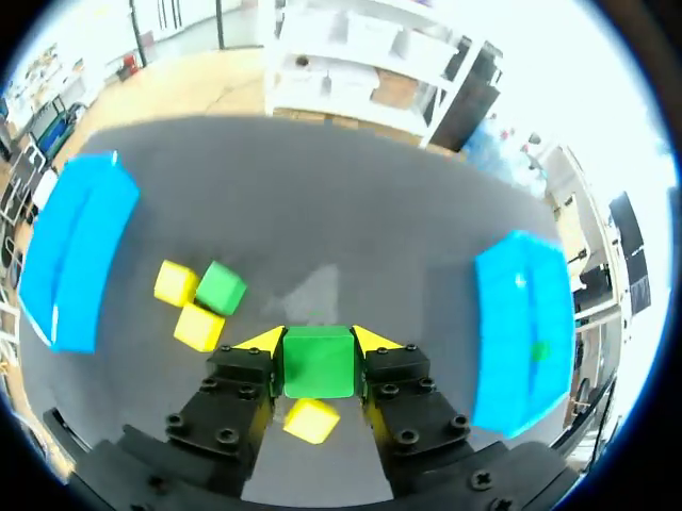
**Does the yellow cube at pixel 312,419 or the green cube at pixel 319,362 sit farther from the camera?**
Farther: the yellow cube

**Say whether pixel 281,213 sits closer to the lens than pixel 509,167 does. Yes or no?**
Yes

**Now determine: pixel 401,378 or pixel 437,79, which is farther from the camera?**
I'd go with pixel 437,79.

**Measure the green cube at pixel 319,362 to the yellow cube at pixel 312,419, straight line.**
9.3 centimeters or so.

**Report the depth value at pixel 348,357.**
9.4 centimeters, roughly.

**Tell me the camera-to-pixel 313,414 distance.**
It's roughly 13.9 centimeters from the lens.

